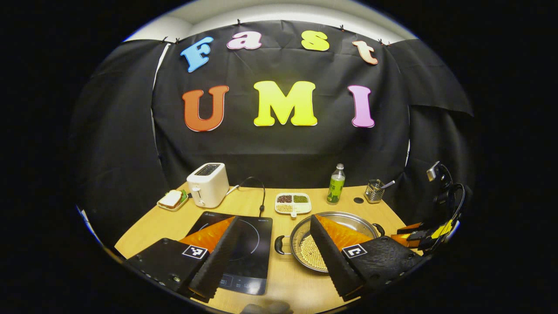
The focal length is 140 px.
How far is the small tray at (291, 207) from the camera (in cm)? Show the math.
Real span ≈ 14.7 cm
Edge pixels: (275, 205), (311, 205)
Span in pixels = 311 − 275 = 36 px
Distance from the camera = focal length × real span / span in pixels = 140 × 14.7 / 36 = 57.2 cm
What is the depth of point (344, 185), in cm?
79.4
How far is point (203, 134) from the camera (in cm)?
70.2
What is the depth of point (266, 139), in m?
0.722
